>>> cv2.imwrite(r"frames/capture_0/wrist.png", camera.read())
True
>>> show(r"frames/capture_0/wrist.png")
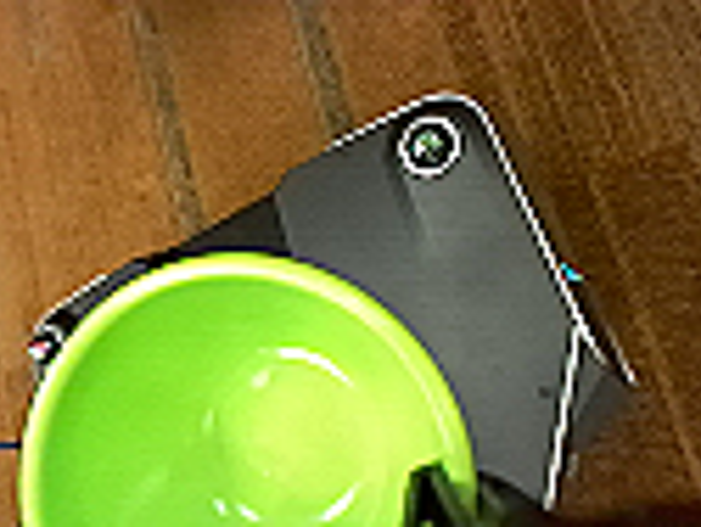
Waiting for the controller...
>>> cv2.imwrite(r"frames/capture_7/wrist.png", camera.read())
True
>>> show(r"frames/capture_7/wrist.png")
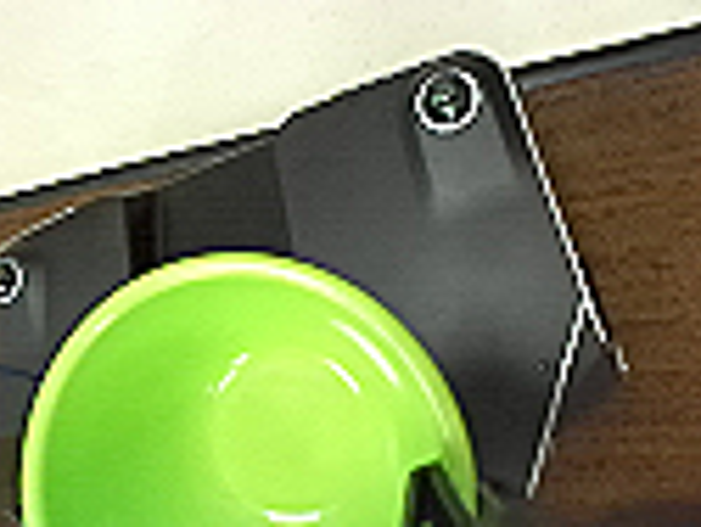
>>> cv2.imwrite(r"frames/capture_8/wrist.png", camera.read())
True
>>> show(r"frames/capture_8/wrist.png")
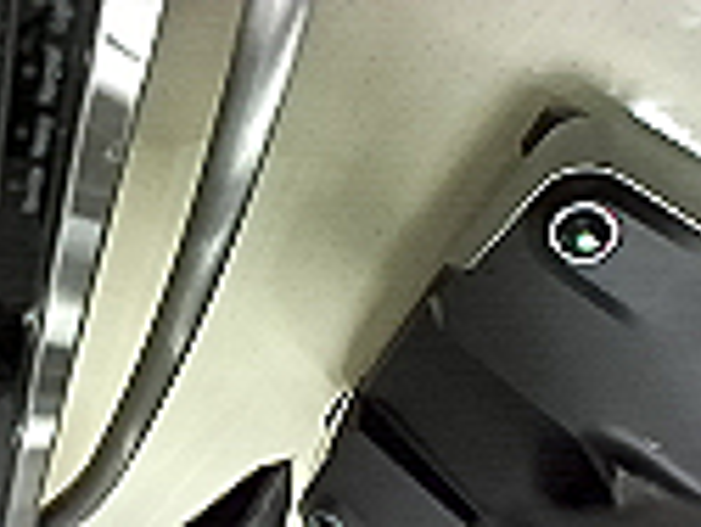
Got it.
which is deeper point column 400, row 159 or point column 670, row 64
Point column 400, row 159 lies farther out.
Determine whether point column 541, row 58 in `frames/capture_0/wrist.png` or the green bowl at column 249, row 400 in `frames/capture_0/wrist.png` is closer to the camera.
It looks like the green bowl at column 249, row 400 in `frames/capture_0/wrist.png` is nearer.
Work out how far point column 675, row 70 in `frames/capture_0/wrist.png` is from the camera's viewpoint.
Approximately 23.7 in.
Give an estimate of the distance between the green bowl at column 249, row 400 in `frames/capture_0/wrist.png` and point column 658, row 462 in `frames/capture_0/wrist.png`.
My estimate is 24.5 in.
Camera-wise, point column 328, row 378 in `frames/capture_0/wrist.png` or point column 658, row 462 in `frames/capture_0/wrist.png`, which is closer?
Point column 328, row 378 in `frames/capture_0/wrist.png` is closer.
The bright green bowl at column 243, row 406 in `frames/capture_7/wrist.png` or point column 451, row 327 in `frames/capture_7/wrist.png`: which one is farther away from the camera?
Probably point column 451, row 327 in `frames/capture_7/wrist.png`.
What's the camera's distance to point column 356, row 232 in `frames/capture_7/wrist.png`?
It's 17.5 in away.
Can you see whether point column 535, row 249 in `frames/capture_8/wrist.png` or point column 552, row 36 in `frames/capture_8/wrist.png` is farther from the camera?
That's point column 552, row 36 in `frames/capture_8/wrist.png`.
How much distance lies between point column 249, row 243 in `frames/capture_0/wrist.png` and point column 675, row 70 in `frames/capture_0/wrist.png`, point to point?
They're about 22.2 in apart.
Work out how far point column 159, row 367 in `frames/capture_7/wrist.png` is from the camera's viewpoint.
Depth: 7.3 in.
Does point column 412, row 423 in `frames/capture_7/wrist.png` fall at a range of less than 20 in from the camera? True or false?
true
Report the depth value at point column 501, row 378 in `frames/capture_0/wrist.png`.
Roughly 16.2 in.
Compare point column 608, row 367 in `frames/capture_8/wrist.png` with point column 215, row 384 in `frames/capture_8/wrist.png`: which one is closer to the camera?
Point column 608, row 367 in `frames/capture_8/wrist.png`, it seems.
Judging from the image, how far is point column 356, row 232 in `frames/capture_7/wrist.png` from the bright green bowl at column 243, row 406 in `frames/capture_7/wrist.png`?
Estimated: 10.7 in.
